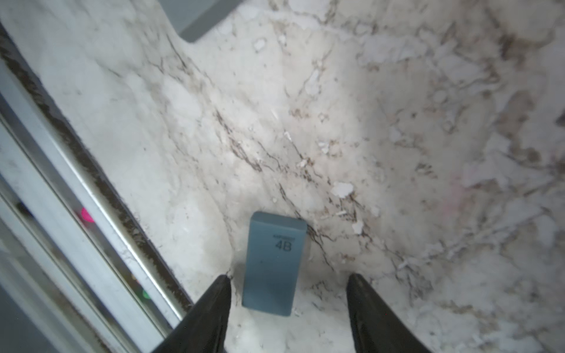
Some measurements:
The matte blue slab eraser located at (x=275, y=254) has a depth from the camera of 8.7 centimeters.
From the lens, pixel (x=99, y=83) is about 8.7 centimeters away.
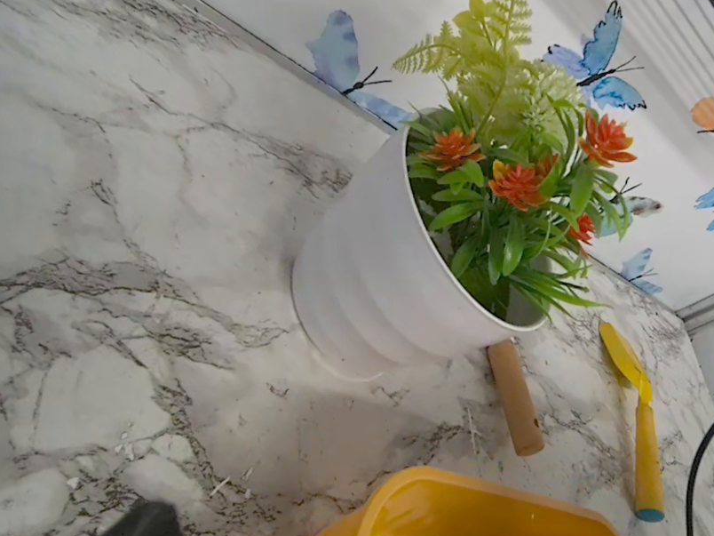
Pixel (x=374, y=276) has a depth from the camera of 30.9 centimeters.
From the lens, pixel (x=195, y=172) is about 36.2 centimeters away.
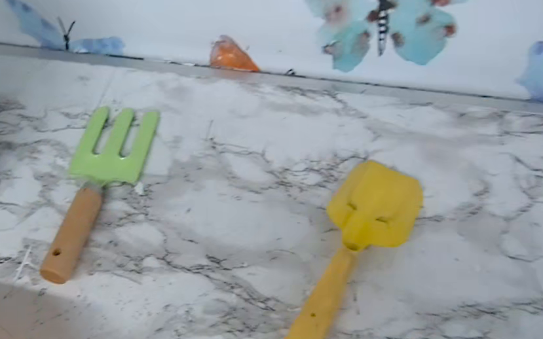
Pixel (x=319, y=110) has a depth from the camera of 45.6 centimeters.
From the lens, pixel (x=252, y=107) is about 45.8 centimeters away.
